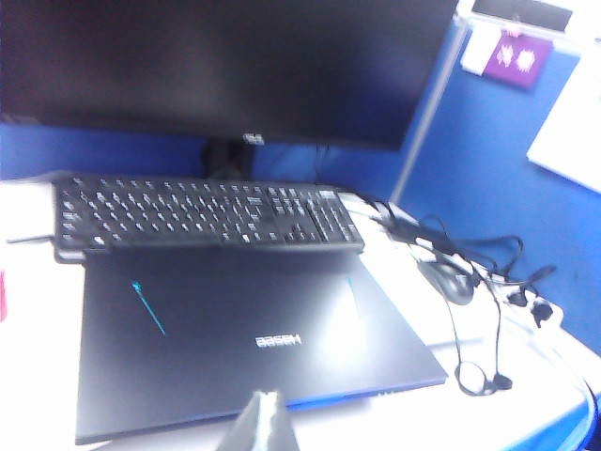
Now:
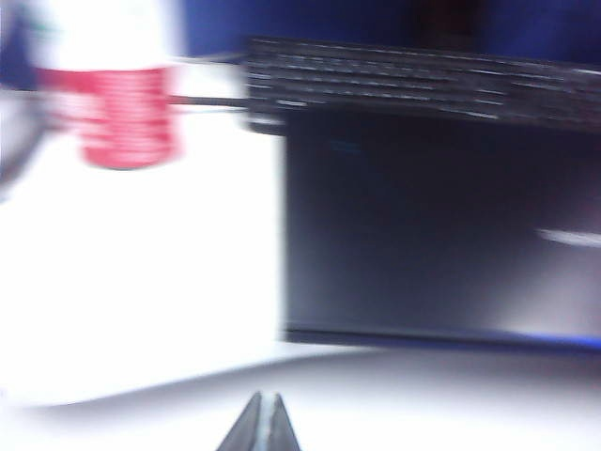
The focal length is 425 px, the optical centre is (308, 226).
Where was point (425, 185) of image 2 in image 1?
[185, 313]
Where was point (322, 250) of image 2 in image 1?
[109, 379]
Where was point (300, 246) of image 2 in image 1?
[94, 378]
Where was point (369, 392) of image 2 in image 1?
out of view
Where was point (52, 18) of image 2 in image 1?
out of view
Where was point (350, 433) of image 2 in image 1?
out of view
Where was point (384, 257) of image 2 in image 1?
[149, 377]
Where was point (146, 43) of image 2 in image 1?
out of view
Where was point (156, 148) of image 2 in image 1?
out of view
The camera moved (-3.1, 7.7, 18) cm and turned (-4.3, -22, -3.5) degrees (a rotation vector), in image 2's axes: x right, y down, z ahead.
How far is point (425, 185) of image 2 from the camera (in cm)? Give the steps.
Match in image 1: (185, 313)
Lens distortion: small
Corrected for the turn = (185, 313) rotated by (4.3, 22, 3.5) degrees = (348, 275)
Parallax in y = 275 − 185 = 90 px
Pixels from centre = 275 − 226 = 49 px
Depth = (focal length × move down − pixels from centre × move ahead) ÷ parallax = (425 × 7.7 − 49 × 18) ÷ 90 = (3272.5 − 882) ÷ 90 = 2390.5 ÷ 90 = 26.6 cm
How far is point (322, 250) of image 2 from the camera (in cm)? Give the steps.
Match in image 1: (109, 379)
Lens distortion: small
Corrected for the turn = (109, 379) rotated by (4.3, 22, 3.5) degrees = (280, 325)
Parallax in y = 325 − 250 = 75 px
Pixels from centre = 325 − 226 = 99 px
Depth = (focal length × move down − pixels from centre × move ahead) ÷ parallax = (425 × 7.7 − 99 × 18) ÷ 75 = (3272.5 − 1782) ÷ 75 = 1490.5 ÷ 75 = 19.9 cm
